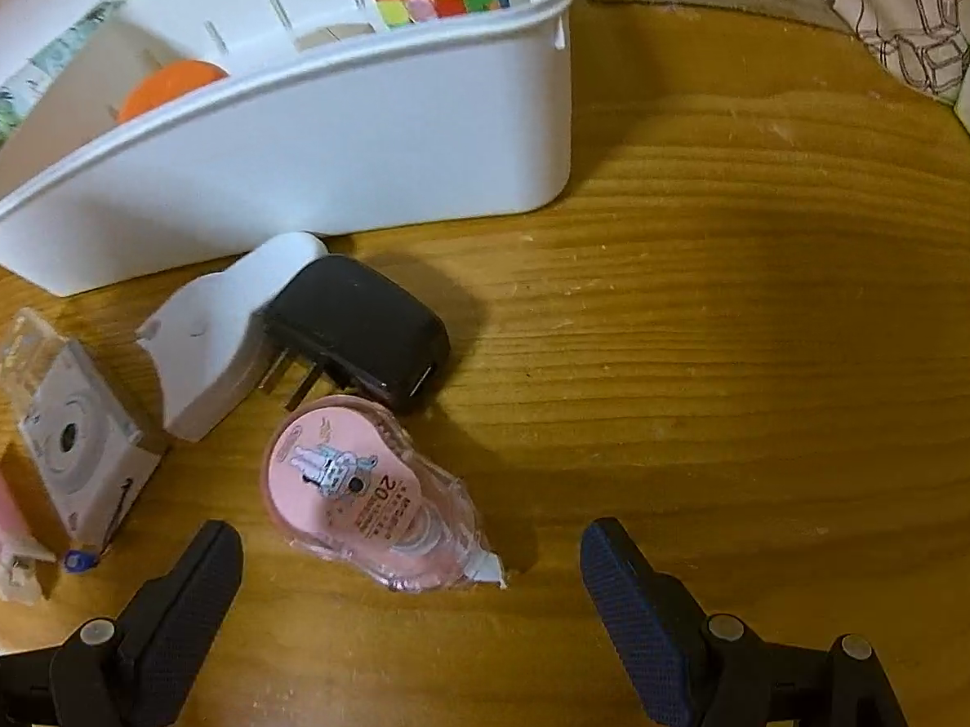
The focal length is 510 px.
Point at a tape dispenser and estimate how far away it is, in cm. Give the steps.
Position in the image: (370, 495)
Edges: (339, 560), (434, 463)
Size in the image = √((434 − 339)² + (560 − 463)²) = 136 px
True size ≈ 3.8 cm
Depth = focal length × true size / size in the image = 510 × 3.8 / 136 = 14.2 cm
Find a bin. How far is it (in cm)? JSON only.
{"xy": [325, 139], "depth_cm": 14.0}
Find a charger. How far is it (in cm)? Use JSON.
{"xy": [362, 328], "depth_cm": 14.9}
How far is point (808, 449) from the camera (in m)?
0.12
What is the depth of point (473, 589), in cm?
13.5
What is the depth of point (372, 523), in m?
0.13
